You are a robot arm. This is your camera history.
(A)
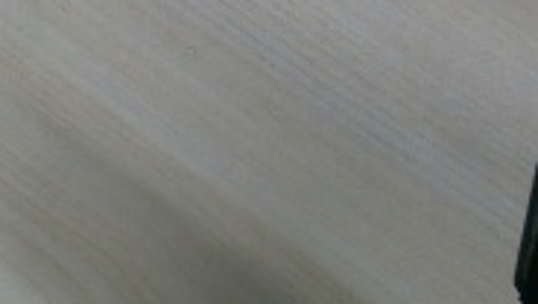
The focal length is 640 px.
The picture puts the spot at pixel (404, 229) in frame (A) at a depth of 14.9 centimeters.
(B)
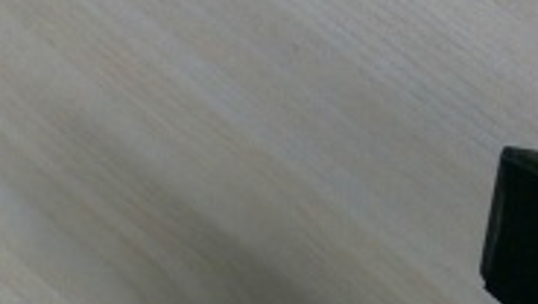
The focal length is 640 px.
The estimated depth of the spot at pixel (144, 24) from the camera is 14.6 centimeters.
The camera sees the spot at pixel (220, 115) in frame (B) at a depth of 14.6 centimeters.
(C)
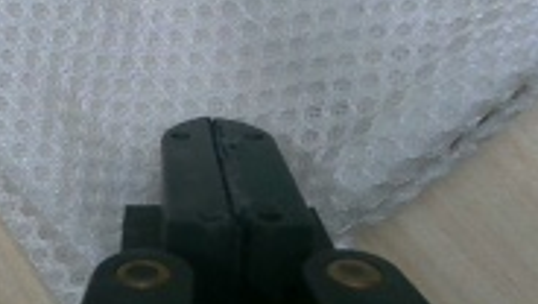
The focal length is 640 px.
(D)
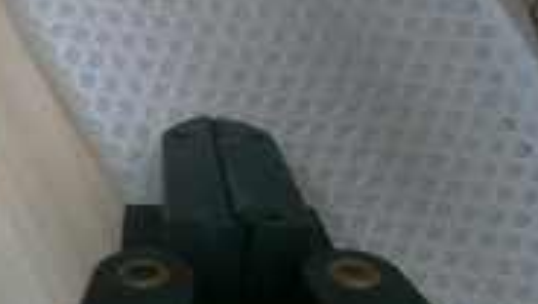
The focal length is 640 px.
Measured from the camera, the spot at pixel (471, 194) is 11.9 centimeters away.
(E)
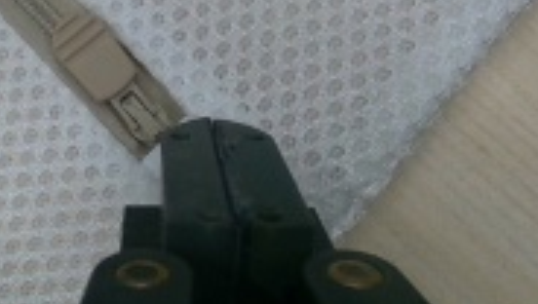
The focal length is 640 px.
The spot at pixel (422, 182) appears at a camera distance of 12.1 centimeters.
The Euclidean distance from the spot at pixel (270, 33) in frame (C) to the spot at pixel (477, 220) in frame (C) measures 5.0 centimeters.
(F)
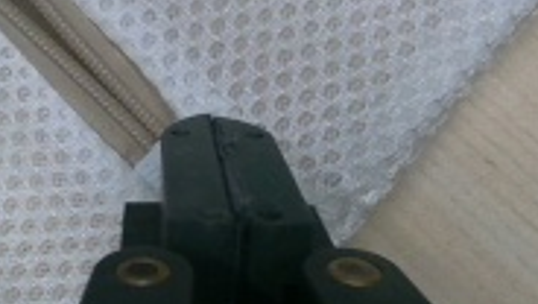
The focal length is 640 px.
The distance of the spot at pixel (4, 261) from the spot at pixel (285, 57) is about 6.2 centimeters.
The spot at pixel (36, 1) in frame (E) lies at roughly 11.8 centimeters from the camera.
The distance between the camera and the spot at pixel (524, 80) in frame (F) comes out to 11.9 centimeters.
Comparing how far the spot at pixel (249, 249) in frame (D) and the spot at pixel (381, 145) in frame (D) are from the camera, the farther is the spot at pixel (381, 145) in frame (D).
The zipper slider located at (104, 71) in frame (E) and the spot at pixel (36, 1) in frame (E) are 2.0 centimeters apart.
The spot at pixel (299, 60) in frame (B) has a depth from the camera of 14.9 centimeters.
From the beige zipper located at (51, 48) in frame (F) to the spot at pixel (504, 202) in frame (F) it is 8.4 centimeters.
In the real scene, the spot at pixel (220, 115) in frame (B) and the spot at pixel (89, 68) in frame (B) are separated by 3.3 centimeters, point to point.
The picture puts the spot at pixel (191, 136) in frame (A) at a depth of 14.6 centimeters.
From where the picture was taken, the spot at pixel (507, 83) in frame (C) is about 9.8 centimeters away.
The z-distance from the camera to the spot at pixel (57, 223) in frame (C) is 9.2 centimeters.
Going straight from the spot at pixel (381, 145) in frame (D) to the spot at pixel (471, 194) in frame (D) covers 1.8 centimeters.
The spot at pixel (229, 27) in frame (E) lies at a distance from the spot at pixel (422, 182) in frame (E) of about 4.5 centimeters.
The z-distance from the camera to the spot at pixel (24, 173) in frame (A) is 14.1 centimeters.
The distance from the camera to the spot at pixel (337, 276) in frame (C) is 7.0 centimeters.
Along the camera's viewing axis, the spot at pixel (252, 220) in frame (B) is 14.5 centimeters out.
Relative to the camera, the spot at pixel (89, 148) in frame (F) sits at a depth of 11.1 centimeters.
